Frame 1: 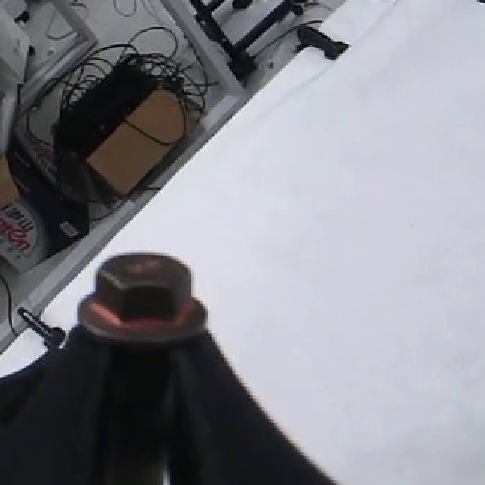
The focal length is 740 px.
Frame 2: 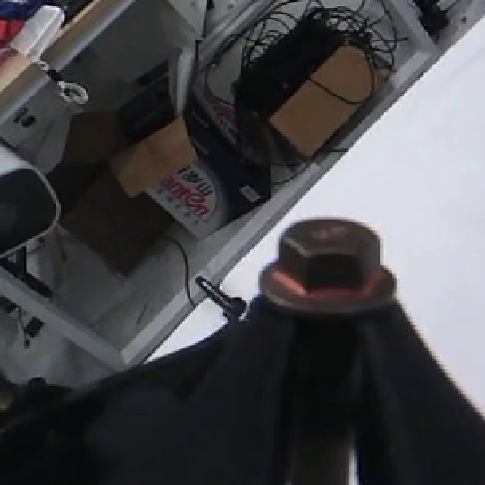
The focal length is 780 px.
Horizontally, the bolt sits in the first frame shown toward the left.
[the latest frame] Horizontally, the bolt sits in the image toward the right.
